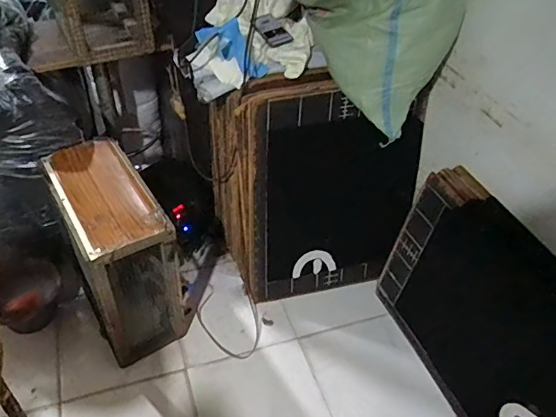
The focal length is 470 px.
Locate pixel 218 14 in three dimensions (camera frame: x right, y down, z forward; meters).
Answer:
(-0.191, -0.618, 1.489)

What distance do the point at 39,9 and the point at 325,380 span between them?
1738 mm

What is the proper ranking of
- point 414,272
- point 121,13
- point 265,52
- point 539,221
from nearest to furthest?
point 539,221 < point 265,52 < point 414,272 < point 121,13

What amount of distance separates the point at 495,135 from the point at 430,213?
0.932 ft

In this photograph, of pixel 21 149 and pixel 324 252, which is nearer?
pixel 21 149

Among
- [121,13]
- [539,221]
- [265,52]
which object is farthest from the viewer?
[121,13]

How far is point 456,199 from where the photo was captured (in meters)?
1.391

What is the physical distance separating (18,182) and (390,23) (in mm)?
1254

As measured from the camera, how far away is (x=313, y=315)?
178.3 cm

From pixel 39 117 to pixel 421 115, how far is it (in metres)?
1.212

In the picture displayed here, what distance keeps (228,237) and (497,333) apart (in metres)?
0.992

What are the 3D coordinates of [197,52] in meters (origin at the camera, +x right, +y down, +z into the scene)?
(-0.232, -0.447, 1.330)

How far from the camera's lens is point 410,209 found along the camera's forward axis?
1609 mm

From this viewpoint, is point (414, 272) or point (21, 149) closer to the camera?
point (21, 149)

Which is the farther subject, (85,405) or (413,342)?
(413,342)

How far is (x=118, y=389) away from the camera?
1509mm

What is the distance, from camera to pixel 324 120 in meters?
1.444

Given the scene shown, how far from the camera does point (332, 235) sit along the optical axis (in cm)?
169.1

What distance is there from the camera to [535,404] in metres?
1.263

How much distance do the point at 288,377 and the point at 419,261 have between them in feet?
1.878

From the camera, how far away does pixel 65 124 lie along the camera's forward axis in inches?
56.44

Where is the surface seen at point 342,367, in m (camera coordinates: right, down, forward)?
(0.217, 0.538, 1.619)

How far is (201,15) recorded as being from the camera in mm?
1493
